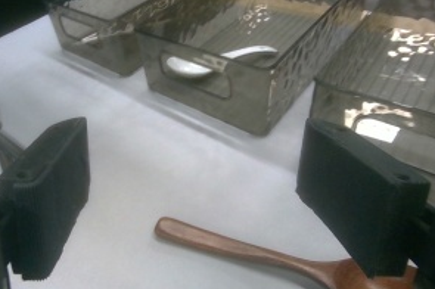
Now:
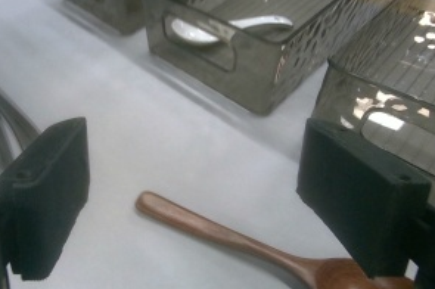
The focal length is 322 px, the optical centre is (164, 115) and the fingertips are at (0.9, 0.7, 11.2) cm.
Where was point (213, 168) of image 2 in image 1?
[222, 189]
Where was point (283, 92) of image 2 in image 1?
[278, 112]
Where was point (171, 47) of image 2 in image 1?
[169, 83]
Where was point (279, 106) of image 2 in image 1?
[276, 126]
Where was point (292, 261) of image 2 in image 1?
[309, 266]
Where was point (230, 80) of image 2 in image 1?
[228, 107]
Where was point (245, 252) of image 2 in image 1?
[264, 264]
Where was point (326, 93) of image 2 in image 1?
[317, 109]
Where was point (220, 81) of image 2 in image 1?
[218, 109]
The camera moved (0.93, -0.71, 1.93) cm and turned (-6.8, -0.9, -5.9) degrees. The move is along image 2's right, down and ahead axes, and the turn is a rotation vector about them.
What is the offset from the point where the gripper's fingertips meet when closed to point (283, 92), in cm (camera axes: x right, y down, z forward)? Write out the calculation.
In image 1: (278, 112)
Lens distortion: small
Corrected for the turn = (278, 112) rotated by (6.8, 0.9, 5.9) degrees = (286, 86)
Parallax in y = 86 - 92 = -6 px, too small to triangulate
Depth by eye ≈ 27.0 cm
Right of the camera = (x - centre x) · depth / focal length = (283 - 164) · 27.0 / 322 = 10.0 cm
Down from the camera = (y - centre y) · depth / focal length = (92 - 115) · 27.0 / 322 = -1.9 cm
Offset = (right, down, depth) - fingertips = (10.0, -1.9, 27.0) - (0.9, 0.7, 11.2) = (9.1, -2.6, 15.8) cm
Between the fingers? no
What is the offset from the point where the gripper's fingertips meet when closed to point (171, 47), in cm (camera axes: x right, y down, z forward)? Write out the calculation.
In image 1: (169, 83)
Lens distortion: small, but there's too little parallax to triangulate reliably
Depth by eye ≈ 31.1 cm
Right of the camera = (x - centre x) · depth / focal length = (171 - 164) · 31.1 / 322 = 0.7 cm
Down from the camera = (y - centre y) · depth / focal length = (47 - 115) · 31.1 / 322 = -6.6 cm
Offset = (right, down, depth) - fingertips = (0.7, -6.6, 31.1) - (0.9, 0.7, 11.2) = (-0.2, -7.3, 19.9) cm
Between the fingers? no
